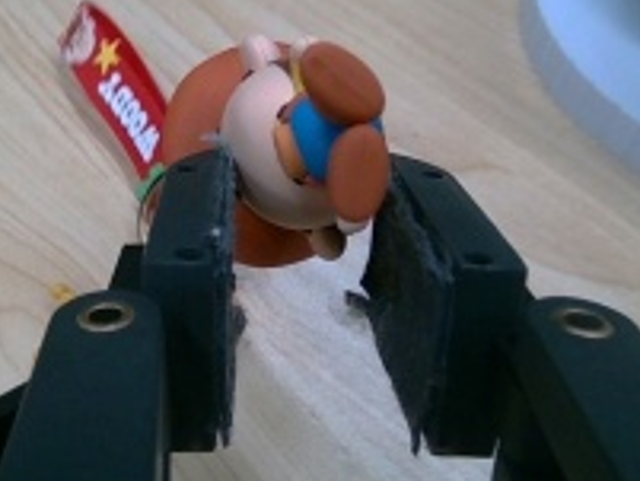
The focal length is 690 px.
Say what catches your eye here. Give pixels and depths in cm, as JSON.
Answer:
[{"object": "red strap", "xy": [116, 93], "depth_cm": 19.5}]

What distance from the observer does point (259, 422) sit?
6.11 inches

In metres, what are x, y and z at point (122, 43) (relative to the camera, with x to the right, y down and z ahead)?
(-0.059, -0.059, 0.200)

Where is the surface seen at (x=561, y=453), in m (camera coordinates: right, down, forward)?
(0.021, 0.019, 0.065)

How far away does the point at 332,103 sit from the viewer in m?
0.089

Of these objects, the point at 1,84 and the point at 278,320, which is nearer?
the point at 278,320

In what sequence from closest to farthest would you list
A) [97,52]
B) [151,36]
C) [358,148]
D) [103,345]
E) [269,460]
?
[103,345]
[358,148]
[269,460]
[97,52]
[151,36]

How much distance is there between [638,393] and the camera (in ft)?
0.211

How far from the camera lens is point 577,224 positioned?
19.0cm

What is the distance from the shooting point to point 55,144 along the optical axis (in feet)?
0.649

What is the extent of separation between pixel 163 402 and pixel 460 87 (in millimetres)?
179

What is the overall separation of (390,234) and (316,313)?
77 millimetres

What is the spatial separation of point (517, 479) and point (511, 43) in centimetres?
18.4

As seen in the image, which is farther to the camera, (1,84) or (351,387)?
(1,84)

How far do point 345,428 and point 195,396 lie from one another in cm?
8.4

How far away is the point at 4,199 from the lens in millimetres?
186

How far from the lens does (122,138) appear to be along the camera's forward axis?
0.193 meters

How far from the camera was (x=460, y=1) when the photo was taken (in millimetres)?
243
